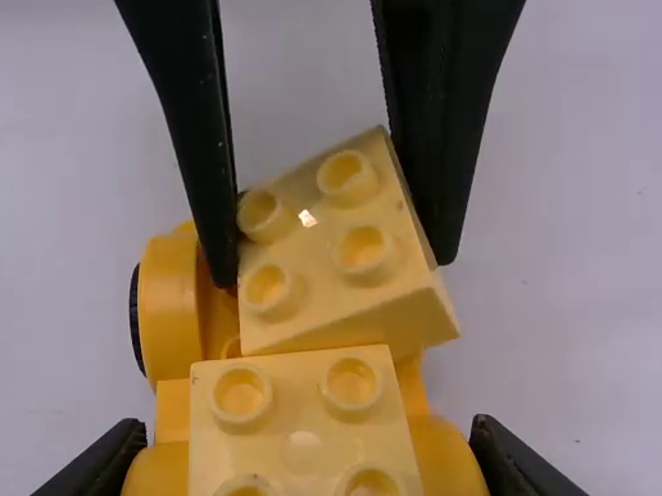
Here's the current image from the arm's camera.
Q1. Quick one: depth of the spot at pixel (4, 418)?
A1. The camera is 10.8 centimetres from the spot at pixel (4, 418).

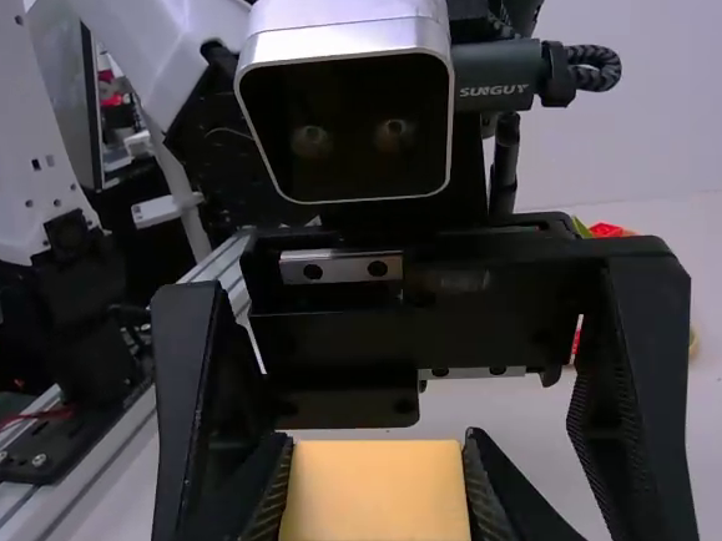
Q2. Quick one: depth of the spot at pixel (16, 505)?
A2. The camera is 36.6 centimetres from the spot at pixel (16, 505).

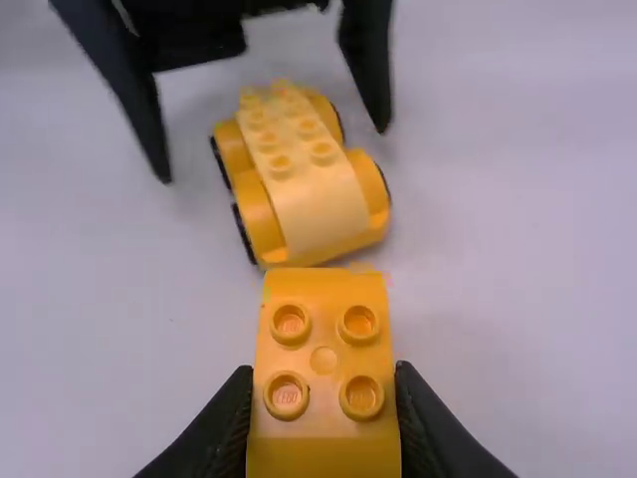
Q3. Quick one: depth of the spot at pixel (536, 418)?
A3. The camera is 12.2 centimetres from the spot at pixel (536, 418).

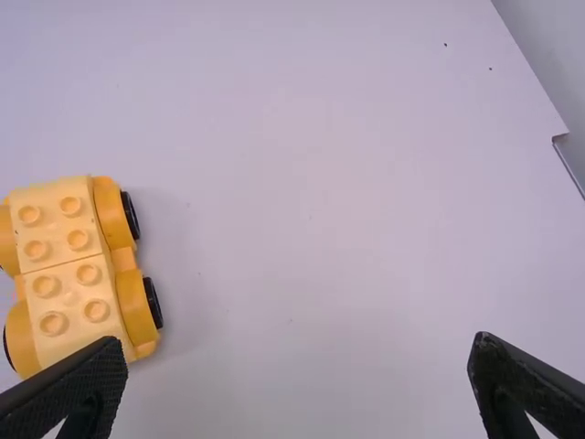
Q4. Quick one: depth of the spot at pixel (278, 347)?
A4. The camera is 20.0 centimetres from the spot at pixel (278, 347).

